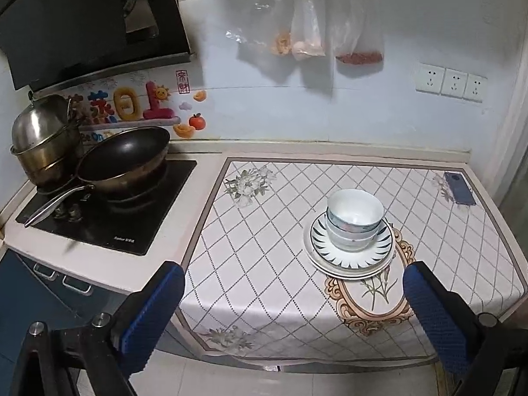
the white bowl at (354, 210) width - 11 cm.
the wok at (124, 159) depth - 75 cm.
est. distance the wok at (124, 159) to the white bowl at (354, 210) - 72 cm.
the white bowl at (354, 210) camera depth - 55 cm.
